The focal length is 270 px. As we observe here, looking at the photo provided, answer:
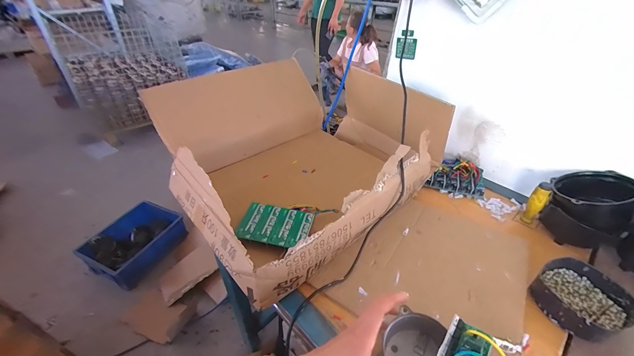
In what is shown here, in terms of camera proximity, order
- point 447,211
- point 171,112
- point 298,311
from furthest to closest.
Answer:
1. point 447,211
2. point 171,112
3. point 298,311

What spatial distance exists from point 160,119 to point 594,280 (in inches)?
34.81

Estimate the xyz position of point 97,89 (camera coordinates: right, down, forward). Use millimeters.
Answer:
(-1682, -679, 2105)

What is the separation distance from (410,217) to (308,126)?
17.06 inches

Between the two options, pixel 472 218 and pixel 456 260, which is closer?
pixel 456 260

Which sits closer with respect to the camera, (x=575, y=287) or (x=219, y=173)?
(x=575, y=287)

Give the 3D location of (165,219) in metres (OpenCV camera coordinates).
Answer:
(-0.813, 0.223, 1.476)

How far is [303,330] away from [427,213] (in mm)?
390

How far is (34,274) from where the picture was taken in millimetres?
1261

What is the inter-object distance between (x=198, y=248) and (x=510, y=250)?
50.66 inches

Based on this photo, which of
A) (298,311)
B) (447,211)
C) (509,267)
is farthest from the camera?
(447,211)

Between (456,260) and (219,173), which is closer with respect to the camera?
(456,260)

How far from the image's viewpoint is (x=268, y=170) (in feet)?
2.241

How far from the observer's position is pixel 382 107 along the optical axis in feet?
2.793

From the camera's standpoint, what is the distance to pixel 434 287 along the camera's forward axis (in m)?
0.504

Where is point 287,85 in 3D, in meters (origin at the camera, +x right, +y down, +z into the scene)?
(-0.092, -0.288, 0.853)

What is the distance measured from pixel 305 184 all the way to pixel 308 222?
19.3 centimetres

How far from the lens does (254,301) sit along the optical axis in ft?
1.480

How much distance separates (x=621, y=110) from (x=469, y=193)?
346 millimetres

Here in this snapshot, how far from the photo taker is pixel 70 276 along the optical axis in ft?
4.215

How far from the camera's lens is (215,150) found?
697mm

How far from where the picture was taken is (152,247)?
1.359 metres

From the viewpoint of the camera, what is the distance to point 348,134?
0.904 meters
